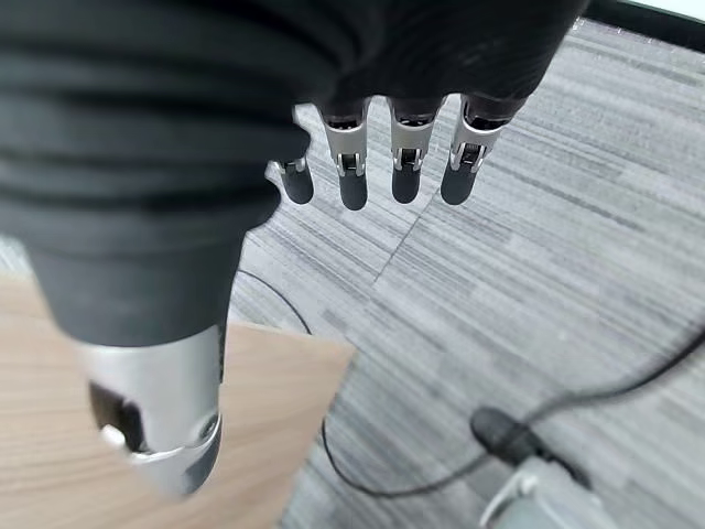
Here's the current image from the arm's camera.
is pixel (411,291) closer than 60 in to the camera yes
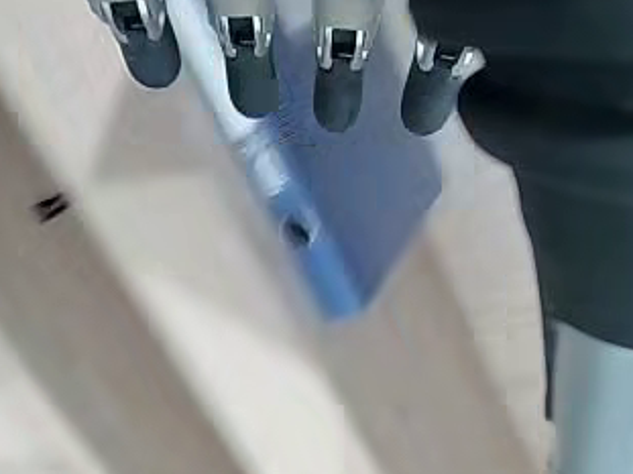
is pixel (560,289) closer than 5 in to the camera yes
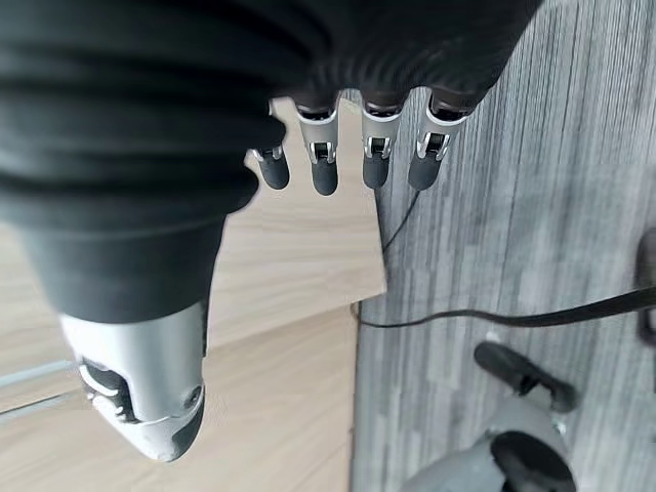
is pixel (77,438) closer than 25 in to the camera yes
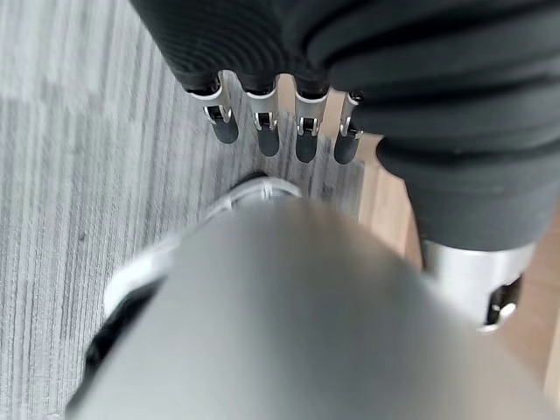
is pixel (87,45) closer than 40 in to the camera yes
